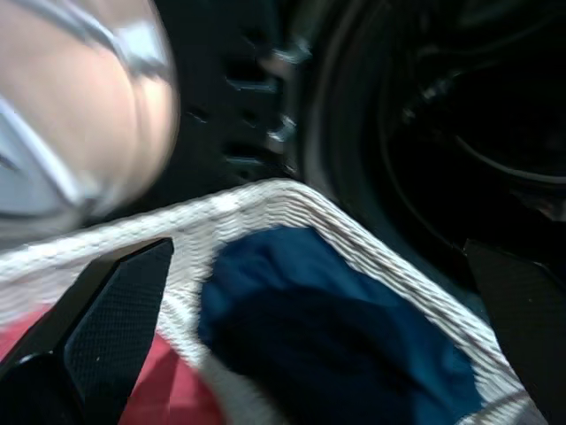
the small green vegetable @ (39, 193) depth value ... small green vegetable not found
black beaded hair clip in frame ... nope
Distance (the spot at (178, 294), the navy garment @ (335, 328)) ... 0.126 m
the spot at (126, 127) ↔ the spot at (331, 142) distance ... 0.153 m
